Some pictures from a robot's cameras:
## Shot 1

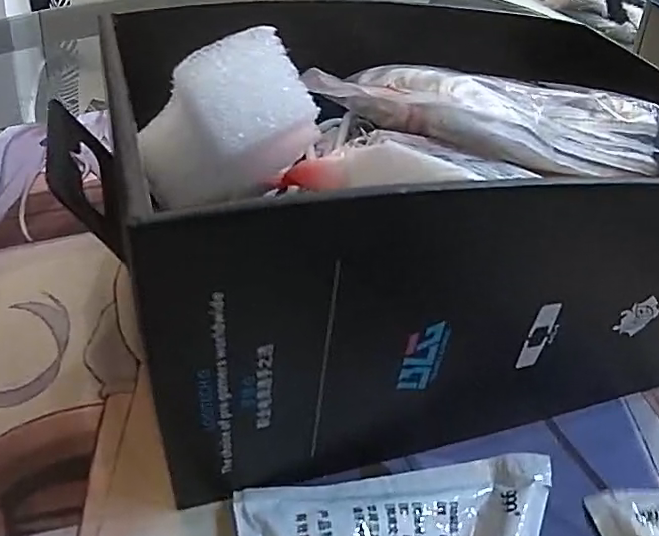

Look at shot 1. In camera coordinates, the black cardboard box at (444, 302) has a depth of 11.1 centimeters.
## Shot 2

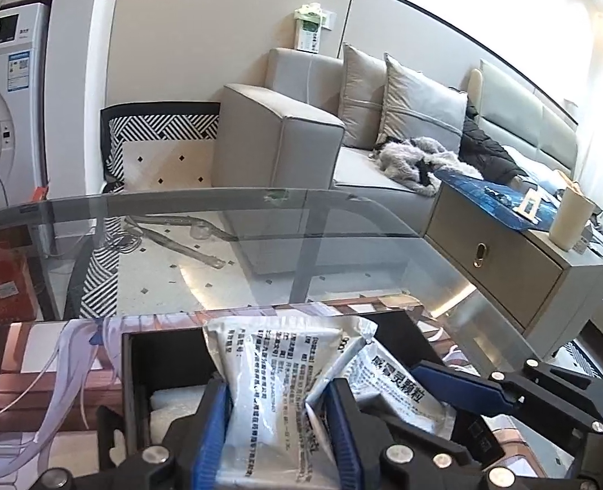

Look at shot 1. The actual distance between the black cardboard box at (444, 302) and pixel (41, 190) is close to 17.5 centimeters.
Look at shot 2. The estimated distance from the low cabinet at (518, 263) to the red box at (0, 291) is 89.1 centimeters.
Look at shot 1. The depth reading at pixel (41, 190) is 22.0 centimeters.
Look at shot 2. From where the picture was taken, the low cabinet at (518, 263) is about 66.7 centimeters away.
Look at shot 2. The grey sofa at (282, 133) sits 84.9 centimeters from the camera.
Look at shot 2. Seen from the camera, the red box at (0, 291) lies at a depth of 24.3 centimeters.
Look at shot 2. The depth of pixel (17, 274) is 27.1 centimeters.
